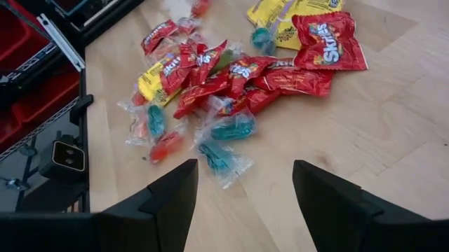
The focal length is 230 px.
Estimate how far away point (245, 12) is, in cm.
36.3
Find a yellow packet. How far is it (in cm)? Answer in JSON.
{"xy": [270, 14], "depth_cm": 31.9}
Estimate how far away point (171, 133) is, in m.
0.279
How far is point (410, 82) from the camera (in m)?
0.197
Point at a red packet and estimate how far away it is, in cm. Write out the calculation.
Location: (167, 27)
Edge pixels: (143, 48), (173, 22)
Span in the image = sqrt((173 - 143)^2 + (48 - 22)^2) = 40 px
Physical span: about 7.7 cm
Distance = focal length * physical span / span in the image = 230 * 7.7 / 40 = 44.3 cm
